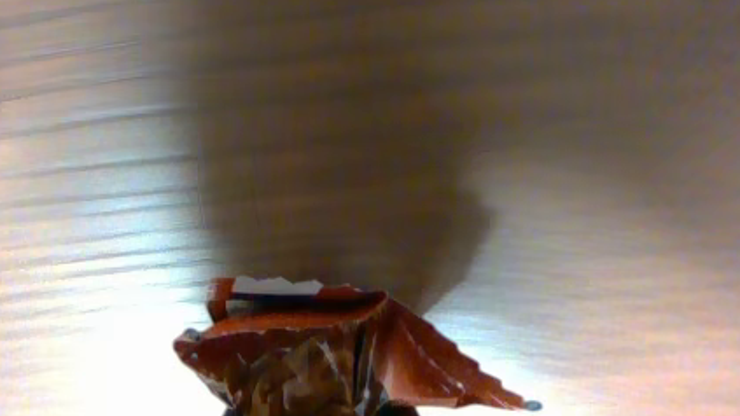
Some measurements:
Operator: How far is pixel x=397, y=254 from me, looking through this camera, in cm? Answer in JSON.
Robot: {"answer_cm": 9.0}
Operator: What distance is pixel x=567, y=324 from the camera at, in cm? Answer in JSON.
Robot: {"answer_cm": 9.5}
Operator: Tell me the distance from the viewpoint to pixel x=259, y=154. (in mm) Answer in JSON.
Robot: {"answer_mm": 83}
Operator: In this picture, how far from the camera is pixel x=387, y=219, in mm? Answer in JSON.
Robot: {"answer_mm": 88}
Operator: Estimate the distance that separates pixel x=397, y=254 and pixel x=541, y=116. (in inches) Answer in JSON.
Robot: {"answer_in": 1.1}
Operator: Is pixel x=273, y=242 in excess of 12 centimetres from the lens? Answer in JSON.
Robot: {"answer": false}
